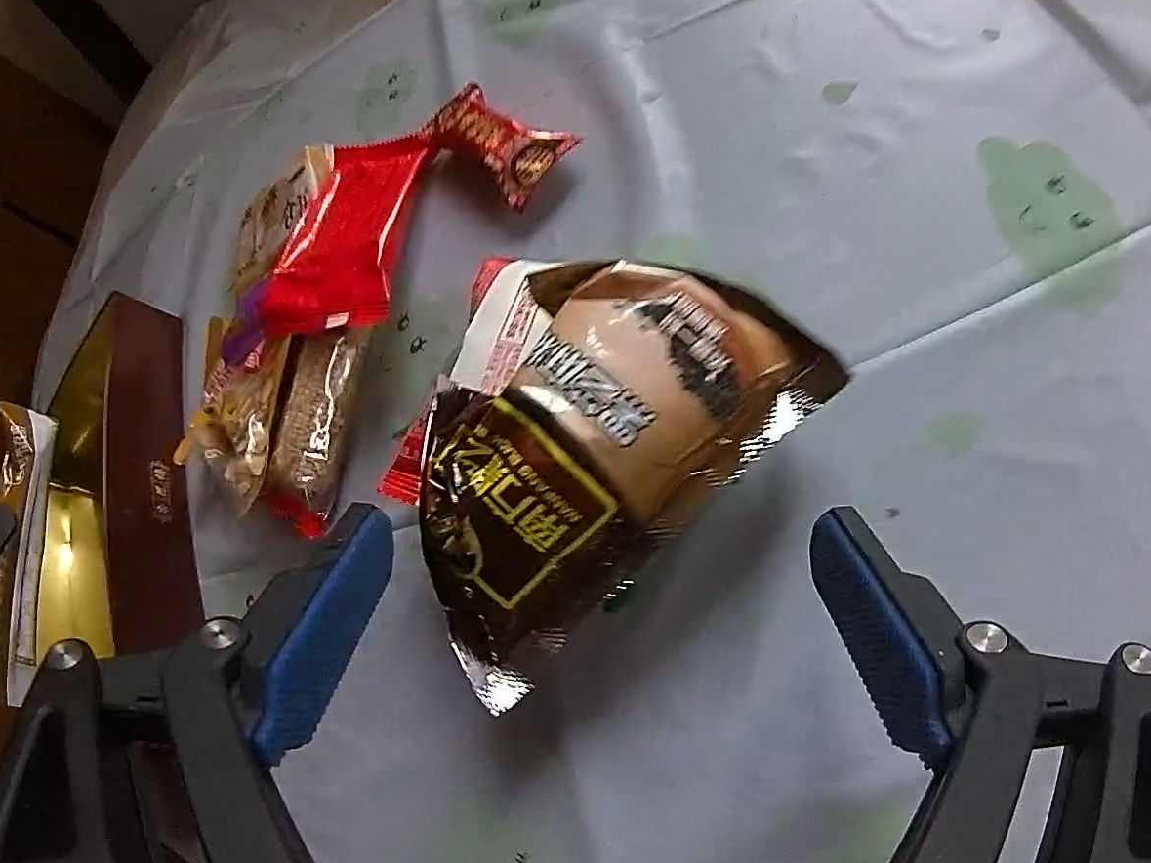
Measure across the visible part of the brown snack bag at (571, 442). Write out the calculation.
Actual span ≈ 10.0 cm
Opposite edges: (431, 578), (733, 286)
Span in pixels = √((733 - 431)² + (578 - 286)²) = 420 px
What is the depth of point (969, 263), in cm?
15.5
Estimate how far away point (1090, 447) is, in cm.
12.2
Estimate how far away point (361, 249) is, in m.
0.221
